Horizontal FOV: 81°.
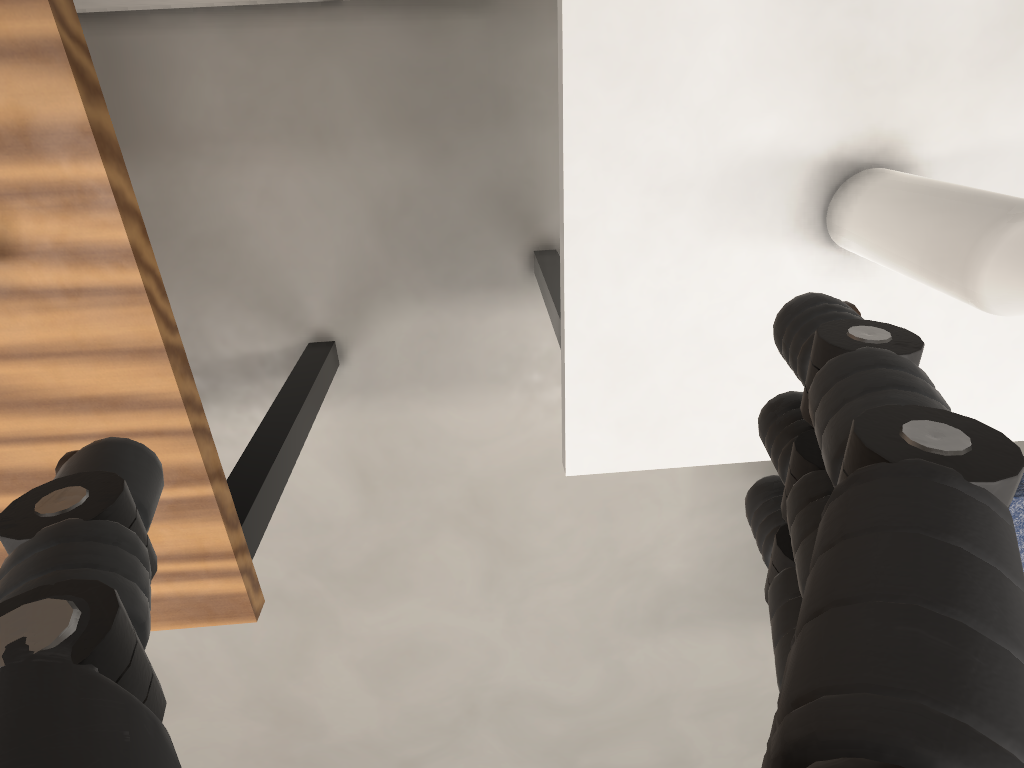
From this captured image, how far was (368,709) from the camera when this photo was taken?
1976 mm

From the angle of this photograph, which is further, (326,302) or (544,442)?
(544,442)

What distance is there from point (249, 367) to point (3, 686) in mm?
1446

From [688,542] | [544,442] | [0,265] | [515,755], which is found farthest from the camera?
[515,755]

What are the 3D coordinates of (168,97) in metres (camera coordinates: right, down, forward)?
(-0.652, -0.544, 1.146)

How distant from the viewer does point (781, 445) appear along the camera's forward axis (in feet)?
0.405

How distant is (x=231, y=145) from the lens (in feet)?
3.906

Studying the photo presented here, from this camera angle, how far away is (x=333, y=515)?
161.3 centimetres

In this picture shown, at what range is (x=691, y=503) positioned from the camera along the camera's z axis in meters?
1.676

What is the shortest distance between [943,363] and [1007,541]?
30.24 inches

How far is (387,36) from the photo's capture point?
1125mm

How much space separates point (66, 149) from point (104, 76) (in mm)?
814

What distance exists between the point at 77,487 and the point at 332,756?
2396 millimetres

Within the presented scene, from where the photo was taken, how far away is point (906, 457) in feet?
0.227

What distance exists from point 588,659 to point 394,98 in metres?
1.697

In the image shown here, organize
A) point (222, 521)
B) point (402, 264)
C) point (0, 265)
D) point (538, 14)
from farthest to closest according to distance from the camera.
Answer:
point (402, 264), point (538, 14), point (222, 521), point (0, 265)

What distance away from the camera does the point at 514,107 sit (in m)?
1.193

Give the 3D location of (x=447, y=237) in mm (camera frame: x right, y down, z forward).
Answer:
(-139, -316, 1300)

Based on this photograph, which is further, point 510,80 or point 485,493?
point 485,493

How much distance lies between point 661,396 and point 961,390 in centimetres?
35.7

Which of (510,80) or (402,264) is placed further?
(402,264)

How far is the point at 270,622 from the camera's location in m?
1.773

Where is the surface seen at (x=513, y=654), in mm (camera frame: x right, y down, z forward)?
(5, 853, 1903)
